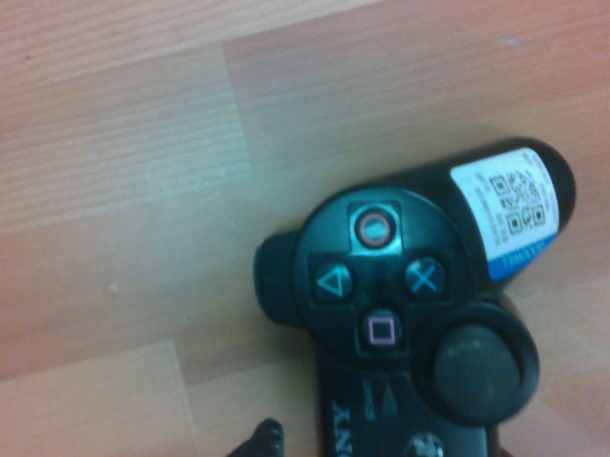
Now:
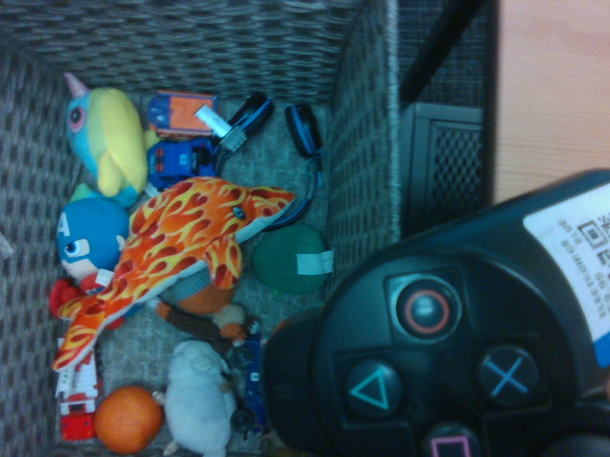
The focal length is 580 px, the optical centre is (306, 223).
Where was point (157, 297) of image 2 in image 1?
out of view
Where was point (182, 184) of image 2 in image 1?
out of view
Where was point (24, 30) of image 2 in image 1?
out of view
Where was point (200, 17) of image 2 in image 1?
out of view
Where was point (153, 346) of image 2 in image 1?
out of view
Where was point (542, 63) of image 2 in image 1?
out of view
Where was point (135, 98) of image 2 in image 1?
out of view
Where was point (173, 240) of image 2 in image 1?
out of view
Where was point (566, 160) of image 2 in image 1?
out of view
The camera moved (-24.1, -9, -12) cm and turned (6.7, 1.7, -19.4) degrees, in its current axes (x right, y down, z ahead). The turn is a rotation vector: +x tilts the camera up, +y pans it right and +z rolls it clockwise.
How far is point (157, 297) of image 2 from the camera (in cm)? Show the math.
Match in image 1: out of view, so can't triangulate
Depth by eye ≈ 74.7 cm
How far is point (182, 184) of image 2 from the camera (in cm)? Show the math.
Match in image 1: out of view, so can't triangulate
Depth by eye ≈ 67.4 cm
